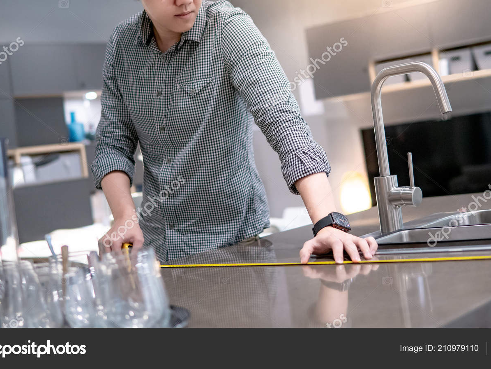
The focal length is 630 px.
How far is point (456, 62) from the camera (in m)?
4.953
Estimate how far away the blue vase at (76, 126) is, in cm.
571.5
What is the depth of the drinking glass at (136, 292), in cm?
73.1
